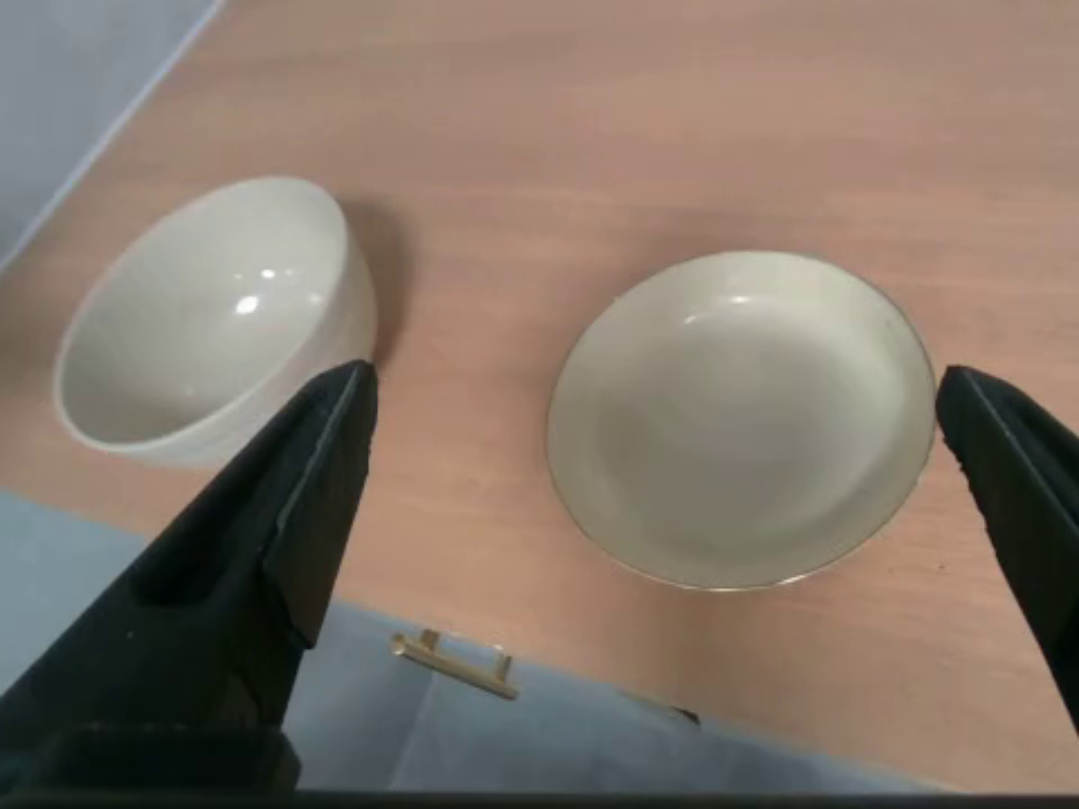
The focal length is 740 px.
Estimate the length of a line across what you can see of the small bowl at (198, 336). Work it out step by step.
True size ≈ 14.6 cm
Opposite edges: (71, 431), (347, 226)
Size in the image = √((347 - 71)² + (431 - 226)²) = 344 px
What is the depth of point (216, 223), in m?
0.366
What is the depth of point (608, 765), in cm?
97.2
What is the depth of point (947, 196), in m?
0.346
